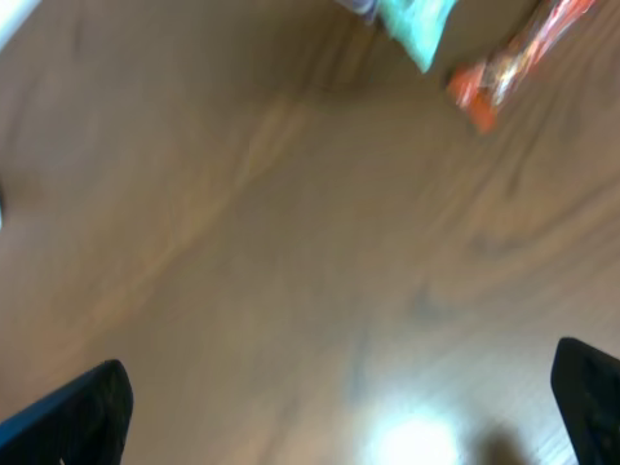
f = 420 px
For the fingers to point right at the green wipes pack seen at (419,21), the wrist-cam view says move up.
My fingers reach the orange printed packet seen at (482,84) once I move 13 cm right, 4 cm up and 31 cm forward.
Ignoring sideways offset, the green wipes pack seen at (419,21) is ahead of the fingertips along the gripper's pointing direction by 33 cm.
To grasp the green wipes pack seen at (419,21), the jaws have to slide right.
